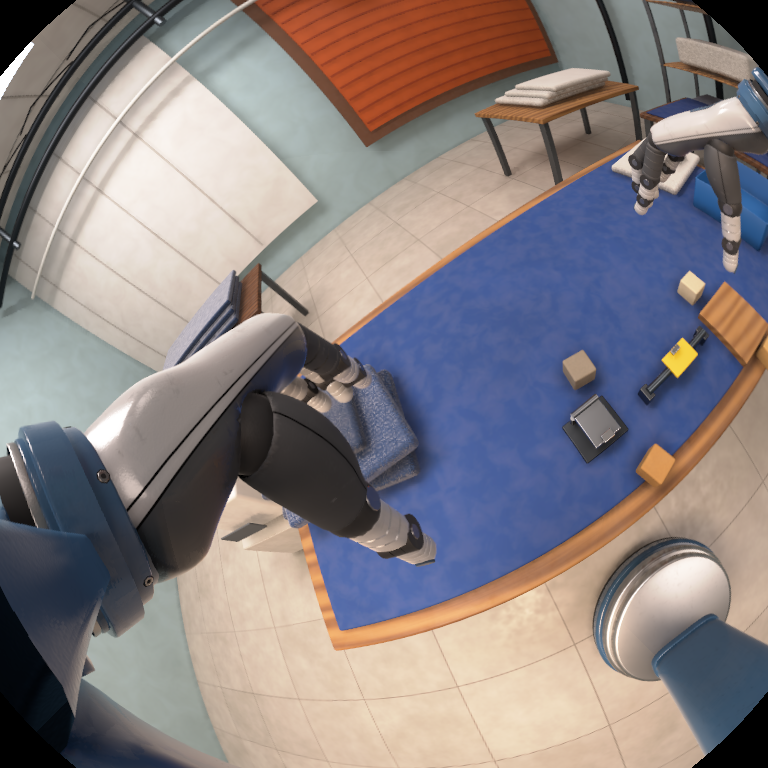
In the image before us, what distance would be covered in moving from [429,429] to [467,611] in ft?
1.48

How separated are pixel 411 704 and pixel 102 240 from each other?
17.320ft

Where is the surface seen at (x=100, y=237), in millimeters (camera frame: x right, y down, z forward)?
(-3578, -1849, 2173)

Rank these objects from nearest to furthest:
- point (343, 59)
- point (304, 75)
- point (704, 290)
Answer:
point (704, 290)
point (343, 59)
point (304, 75)

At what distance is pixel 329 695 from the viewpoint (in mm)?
1094

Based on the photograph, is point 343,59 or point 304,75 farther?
point 304,75

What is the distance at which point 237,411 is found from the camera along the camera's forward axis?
0.09 m

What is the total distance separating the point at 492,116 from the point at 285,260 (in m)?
3.12

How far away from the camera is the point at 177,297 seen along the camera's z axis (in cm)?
329.0

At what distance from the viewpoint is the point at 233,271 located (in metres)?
2.23

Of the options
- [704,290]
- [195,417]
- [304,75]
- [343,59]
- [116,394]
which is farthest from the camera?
[116,394]

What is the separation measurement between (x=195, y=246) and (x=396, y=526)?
4092 mm

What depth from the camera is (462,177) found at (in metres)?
2.65

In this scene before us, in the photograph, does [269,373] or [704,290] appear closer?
[269,373]

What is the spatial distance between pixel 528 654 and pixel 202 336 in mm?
2905

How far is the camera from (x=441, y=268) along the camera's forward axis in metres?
0.96

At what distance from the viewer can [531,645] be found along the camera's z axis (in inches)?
33.14

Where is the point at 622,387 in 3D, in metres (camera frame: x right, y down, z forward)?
(0.524, 0.008, 0.505)

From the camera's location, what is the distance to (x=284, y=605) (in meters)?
1.57

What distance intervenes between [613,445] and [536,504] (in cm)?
20.5

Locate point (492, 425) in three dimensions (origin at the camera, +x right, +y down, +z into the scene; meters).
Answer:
(0.249, 0.095, 0.646)

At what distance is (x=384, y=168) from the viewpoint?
318.0cm

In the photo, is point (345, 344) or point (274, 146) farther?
point (274, 146)
